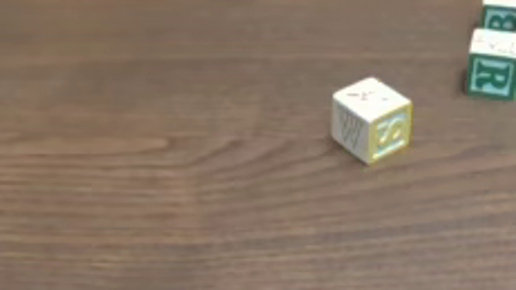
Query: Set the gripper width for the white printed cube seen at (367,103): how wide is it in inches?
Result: 1.6in
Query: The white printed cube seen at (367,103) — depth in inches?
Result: 15.1in
